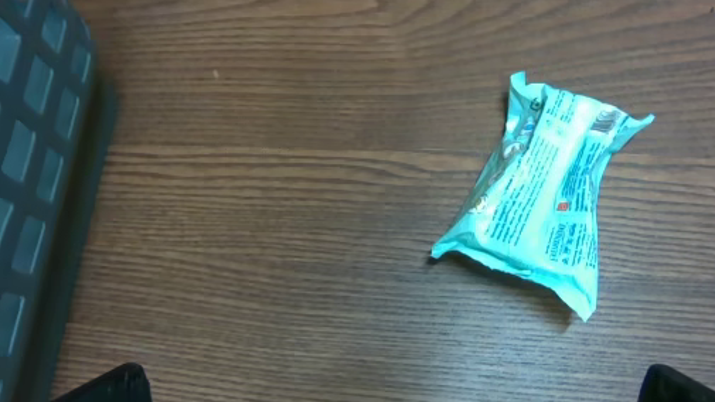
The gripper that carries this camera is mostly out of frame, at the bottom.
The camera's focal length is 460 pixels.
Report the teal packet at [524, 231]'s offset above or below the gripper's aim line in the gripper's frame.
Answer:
down: 2.6 cm
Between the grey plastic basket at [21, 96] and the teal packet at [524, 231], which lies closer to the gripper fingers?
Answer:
the teal packet
